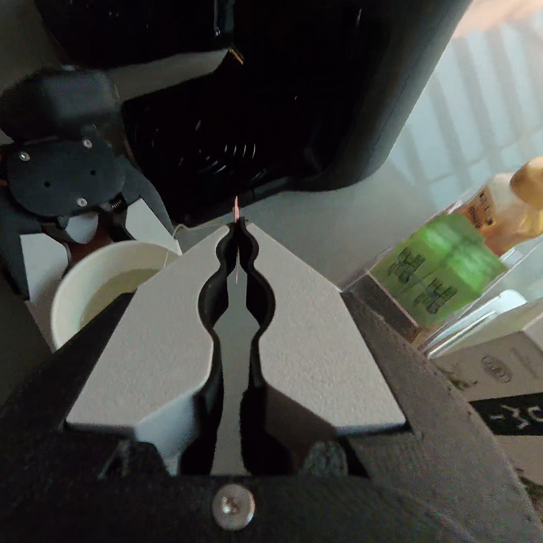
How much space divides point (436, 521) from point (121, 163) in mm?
260

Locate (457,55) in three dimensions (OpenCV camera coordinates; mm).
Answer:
(266, -315, 537)

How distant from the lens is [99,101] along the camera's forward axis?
0.161 metres

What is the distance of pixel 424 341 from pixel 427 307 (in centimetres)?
4.9

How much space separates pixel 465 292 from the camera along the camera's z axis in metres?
0.304

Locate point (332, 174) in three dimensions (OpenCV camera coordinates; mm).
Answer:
(60, -100, 372)

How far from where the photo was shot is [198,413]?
0.071 meters

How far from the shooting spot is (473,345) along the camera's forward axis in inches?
8.82

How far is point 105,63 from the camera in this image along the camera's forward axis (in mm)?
417

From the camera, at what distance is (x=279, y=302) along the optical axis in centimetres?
9.3

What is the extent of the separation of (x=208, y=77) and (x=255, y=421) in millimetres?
383

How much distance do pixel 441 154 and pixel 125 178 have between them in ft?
1.231

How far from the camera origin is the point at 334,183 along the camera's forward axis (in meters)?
0.384

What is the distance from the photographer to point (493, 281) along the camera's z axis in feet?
1.028

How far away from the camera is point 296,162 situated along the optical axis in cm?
38.0

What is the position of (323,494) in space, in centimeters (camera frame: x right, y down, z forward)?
(0.7, 3.2, 5.3)

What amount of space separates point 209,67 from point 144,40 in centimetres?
8.6
